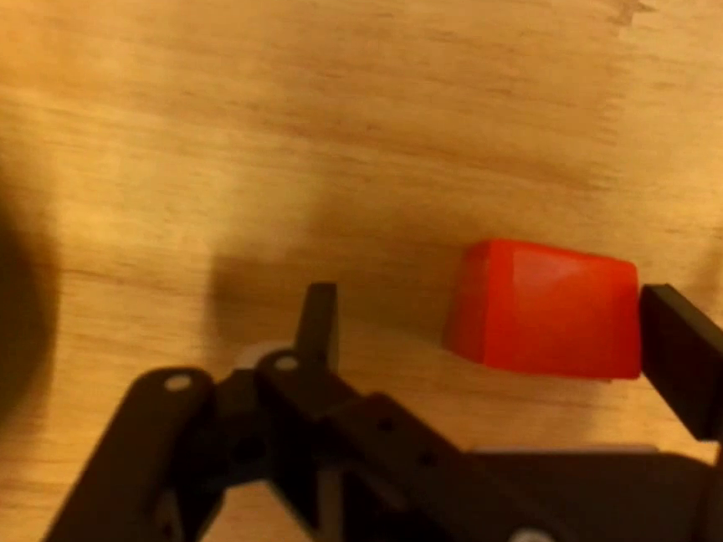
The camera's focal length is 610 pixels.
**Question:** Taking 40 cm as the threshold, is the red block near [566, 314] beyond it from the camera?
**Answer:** nope

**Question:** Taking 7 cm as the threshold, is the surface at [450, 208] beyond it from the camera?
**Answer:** yep

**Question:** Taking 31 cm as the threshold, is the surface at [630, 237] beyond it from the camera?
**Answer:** nope

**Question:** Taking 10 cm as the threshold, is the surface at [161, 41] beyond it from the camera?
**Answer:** yep

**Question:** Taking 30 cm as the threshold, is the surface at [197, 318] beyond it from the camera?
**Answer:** nope

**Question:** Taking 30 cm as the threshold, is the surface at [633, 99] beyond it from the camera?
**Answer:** nope

